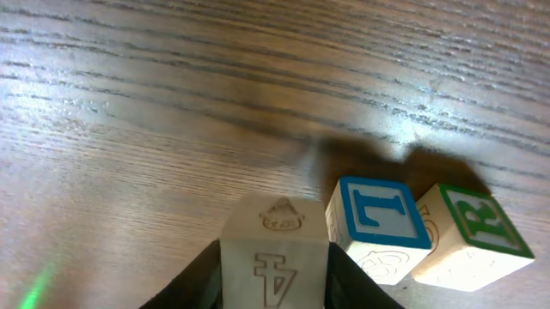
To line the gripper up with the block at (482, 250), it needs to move 72 mm to the right.
